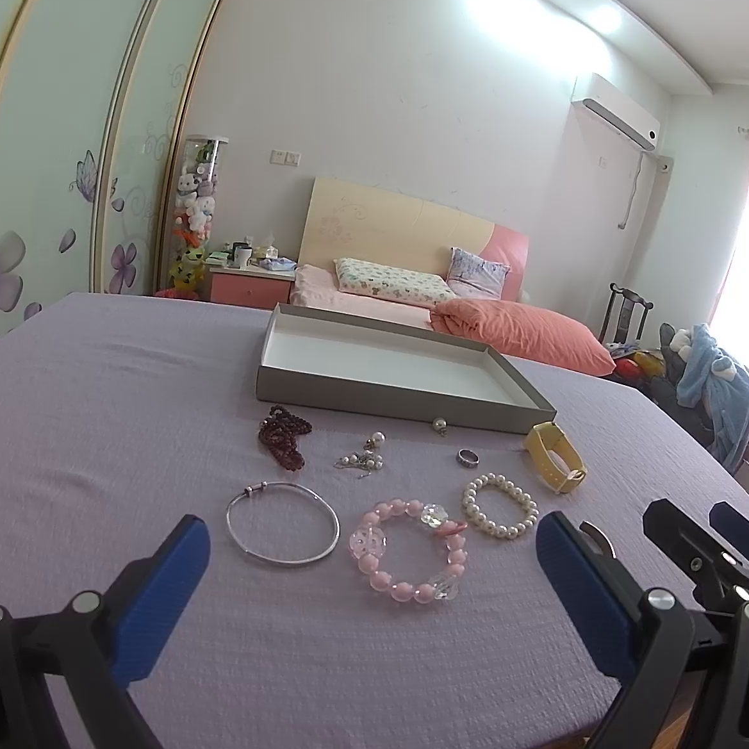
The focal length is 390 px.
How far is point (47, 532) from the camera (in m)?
0.168
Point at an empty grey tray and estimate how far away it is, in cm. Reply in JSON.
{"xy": [402, 401], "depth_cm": 38.4}
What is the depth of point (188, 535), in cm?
9.5
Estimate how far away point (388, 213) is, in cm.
217.1
